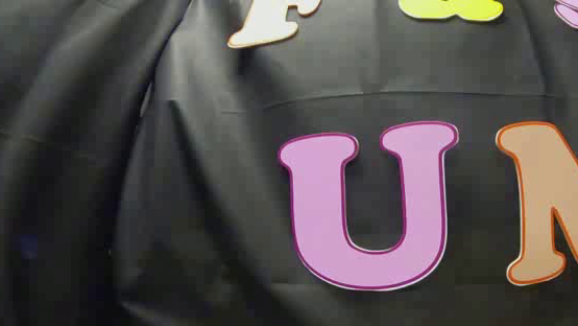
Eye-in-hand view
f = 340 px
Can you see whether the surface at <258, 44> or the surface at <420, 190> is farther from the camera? The surface at <258, 44>
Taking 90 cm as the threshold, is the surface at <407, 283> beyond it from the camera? Nope
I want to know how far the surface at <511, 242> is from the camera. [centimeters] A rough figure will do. 46 cm
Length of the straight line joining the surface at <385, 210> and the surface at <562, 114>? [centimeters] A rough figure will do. 40 cm
